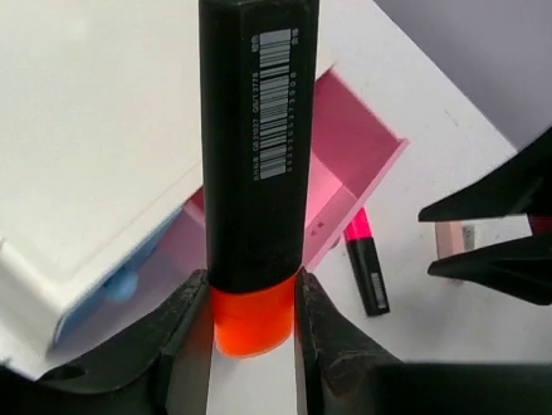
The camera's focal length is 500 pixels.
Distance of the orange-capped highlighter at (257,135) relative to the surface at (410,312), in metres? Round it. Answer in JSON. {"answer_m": 0.42}
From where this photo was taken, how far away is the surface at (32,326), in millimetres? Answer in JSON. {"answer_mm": 259}
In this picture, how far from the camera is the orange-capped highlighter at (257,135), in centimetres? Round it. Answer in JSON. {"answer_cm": 10}
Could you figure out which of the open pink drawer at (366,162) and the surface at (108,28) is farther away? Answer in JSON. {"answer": "open pink drawer at (366,162)"}
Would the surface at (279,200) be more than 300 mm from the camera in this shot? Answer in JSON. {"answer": false}
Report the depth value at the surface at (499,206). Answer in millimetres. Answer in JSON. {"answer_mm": 328}
